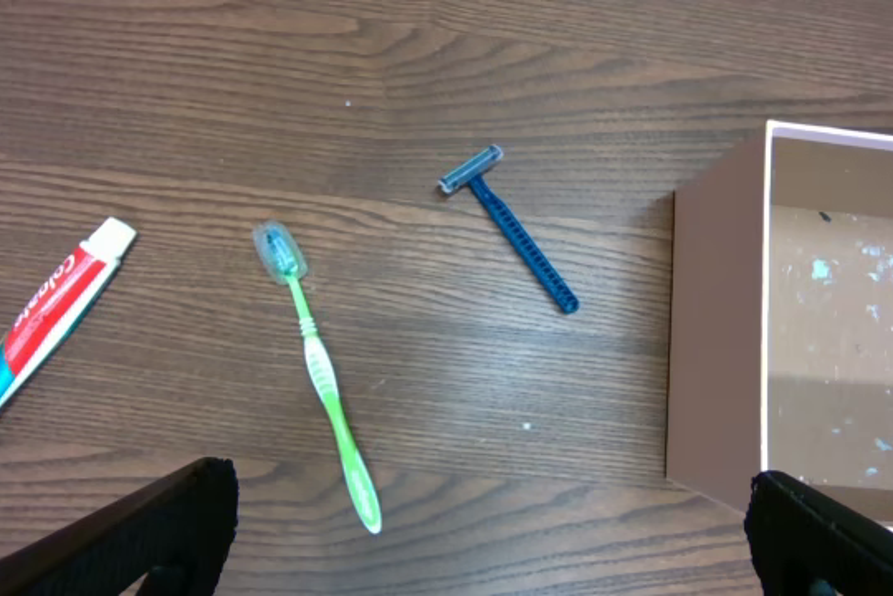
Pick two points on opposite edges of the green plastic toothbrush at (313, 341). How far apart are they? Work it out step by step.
Actual size ≈ 18.2 cm
Edges: (268, 221), (381, 520)
Apparent size = √((381 - 268)² + (520 - 221)²) = 320 px
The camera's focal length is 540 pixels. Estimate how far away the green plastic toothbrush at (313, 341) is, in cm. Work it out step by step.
Distance = focal length × actual size / apparent size = 540 × 18.2 / 320 = 30.7 cm
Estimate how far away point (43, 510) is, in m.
0.292
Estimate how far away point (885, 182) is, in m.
0.306
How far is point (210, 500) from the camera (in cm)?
8.8
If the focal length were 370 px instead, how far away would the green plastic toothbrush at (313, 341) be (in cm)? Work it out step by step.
Distance = focal length × actual size / apparent size = 370 × 18.2 / 320 = 21.0 cm
